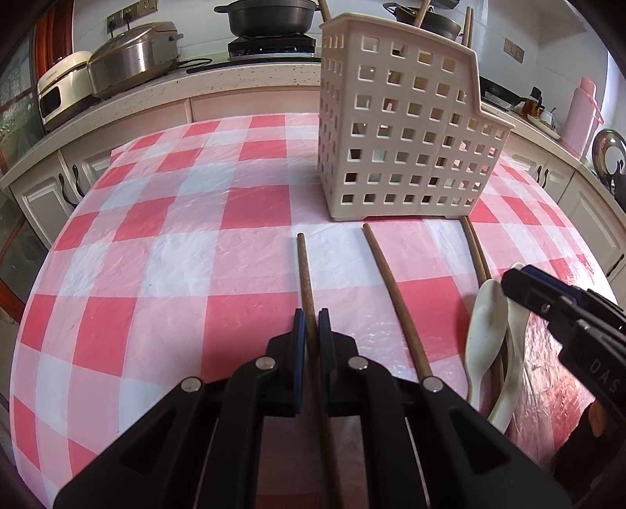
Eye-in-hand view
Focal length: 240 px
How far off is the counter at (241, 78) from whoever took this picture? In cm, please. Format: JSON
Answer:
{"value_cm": 30.1}
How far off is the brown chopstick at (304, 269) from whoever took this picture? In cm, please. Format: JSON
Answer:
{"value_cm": 15.6}
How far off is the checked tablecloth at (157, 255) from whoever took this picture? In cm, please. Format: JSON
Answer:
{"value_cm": 16.0}
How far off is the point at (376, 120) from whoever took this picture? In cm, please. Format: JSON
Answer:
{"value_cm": 12.4}
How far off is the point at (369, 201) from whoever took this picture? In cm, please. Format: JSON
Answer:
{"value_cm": 17.7}
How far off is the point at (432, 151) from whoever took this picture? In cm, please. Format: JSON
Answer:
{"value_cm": 14.2}
